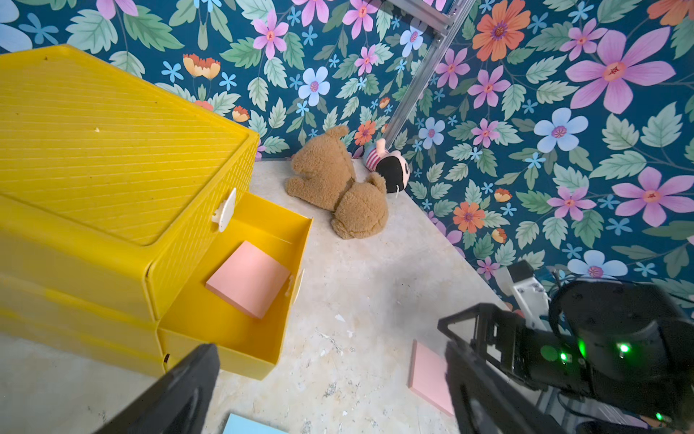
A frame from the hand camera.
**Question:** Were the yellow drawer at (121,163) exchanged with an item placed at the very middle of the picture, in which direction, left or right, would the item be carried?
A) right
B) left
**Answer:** B)

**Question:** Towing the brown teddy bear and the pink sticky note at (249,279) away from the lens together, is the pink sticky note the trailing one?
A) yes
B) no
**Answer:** A)

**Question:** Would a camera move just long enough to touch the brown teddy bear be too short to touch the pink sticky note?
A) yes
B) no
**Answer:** B)

